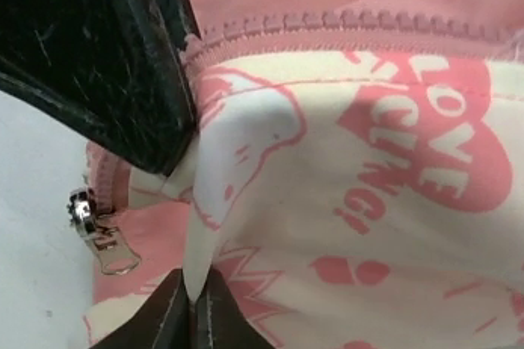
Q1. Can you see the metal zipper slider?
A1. Yes

